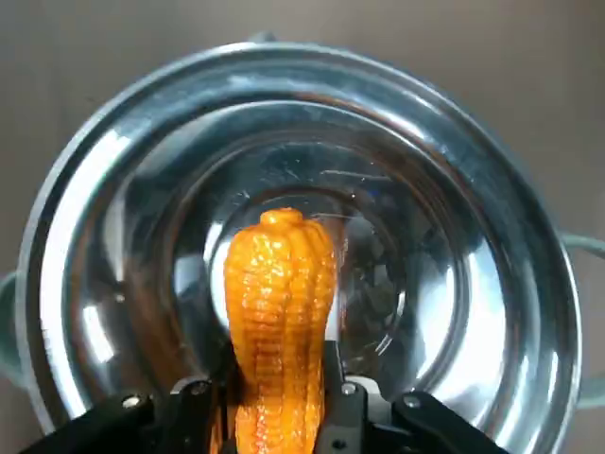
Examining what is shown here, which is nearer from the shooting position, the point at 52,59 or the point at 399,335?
the point at 399,335

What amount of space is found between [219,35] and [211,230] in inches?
6.14

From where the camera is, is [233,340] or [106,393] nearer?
[233,340]

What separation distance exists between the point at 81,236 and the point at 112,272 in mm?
32

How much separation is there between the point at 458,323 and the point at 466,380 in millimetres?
32

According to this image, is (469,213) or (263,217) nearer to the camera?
(263,217)

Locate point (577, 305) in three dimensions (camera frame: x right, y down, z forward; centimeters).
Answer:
(13.2, 3.7, 17.6)

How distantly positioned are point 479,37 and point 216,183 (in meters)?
0.206

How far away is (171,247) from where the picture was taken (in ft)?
0.761

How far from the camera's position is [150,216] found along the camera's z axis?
212 millimetres

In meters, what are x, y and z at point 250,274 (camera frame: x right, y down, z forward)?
(-0.018, 0.016, 0.128)

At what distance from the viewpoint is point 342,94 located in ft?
0.576

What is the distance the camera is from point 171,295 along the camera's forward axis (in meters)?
0.236

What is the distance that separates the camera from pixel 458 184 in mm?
193

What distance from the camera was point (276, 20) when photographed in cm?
27.4

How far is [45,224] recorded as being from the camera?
166 mm

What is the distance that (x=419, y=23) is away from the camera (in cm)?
25.7

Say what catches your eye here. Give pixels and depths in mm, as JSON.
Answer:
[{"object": "orange corn cob", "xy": [279, 311], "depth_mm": 128}]
